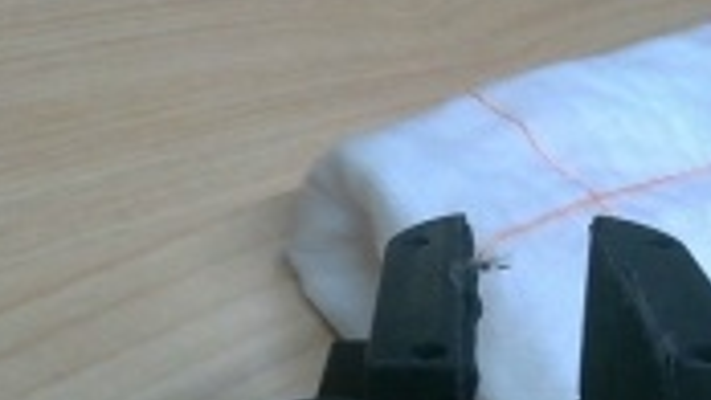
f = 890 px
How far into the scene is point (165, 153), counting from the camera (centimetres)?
18.6 cm
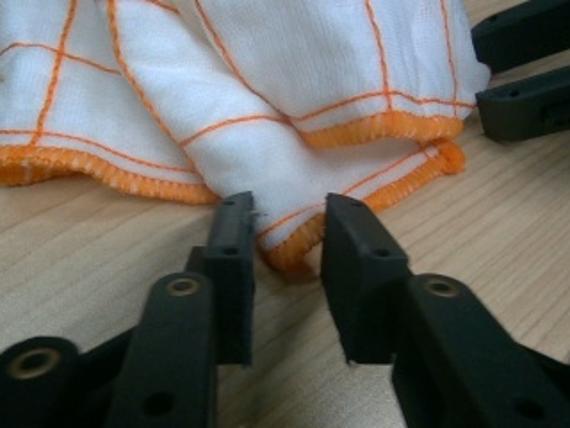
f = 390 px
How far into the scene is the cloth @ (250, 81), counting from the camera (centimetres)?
11.1 cm
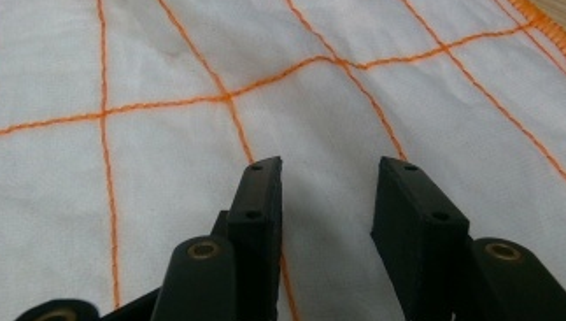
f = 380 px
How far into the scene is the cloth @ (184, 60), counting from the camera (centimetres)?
14.2 cm
